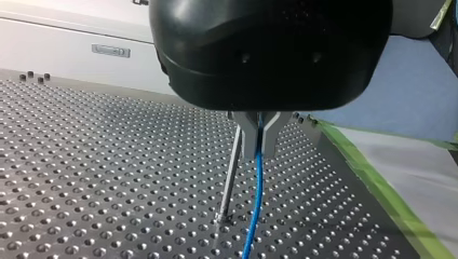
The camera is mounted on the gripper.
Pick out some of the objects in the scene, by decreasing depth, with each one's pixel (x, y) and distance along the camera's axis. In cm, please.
- white cabinet: [56, 38]; 102.1 cm
- green tape: [425, 242]; 34.8 cm
- metal rod: [223, 215]; 31.3 cm

